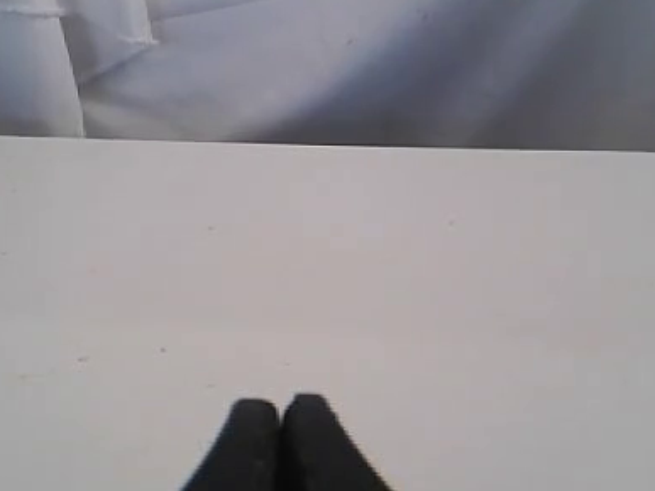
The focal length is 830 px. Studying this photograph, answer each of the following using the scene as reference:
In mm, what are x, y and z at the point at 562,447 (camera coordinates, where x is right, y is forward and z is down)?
(108, 391, 93)

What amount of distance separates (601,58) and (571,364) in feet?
1.661

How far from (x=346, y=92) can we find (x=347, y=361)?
1.620 ft

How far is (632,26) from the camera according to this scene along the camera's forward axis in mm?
845

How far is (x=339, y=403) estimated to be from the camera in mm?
410

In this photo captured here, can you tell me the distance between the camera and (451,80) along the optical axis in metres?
0.871

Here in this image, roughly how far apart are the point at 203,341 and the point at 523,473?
178 millimetres

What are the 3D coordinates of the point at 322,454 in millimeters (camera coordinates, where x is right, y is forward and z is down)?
(-1, 96, 24)

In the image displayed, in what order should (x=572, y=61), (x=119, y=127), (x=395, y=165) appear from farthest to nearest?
(x=119, y=127), (x=572, y=61), (x=395, y=165)

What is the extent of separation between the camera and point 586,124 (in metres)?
0.898

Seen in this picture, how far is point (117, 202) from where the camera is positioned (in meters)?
0.588

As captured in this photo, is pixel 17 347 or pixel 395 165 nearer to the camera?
pixel 17 347

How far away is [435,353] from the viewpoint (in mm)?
449

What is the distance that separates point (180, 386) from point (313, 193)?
230 mm

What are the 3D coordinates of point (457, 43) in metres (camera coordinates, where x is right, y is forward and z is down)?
(0.129, 0.852, -0.202)

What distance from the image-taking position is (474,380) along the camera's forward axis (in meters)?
0.431

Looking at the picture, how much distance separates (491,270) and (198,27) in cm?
48.4

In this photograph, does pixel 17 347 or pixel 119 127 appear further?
pixel 119 127

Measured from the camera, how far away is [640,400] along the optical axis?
1.387ft

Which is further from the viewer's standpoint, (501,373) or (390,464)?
(501,373)

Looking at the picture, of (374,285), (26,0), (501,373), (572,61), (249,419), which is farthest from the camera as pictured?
(572,61)

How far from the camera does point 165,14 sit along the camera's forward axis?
867mm

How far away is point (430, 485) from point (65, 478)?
161mm
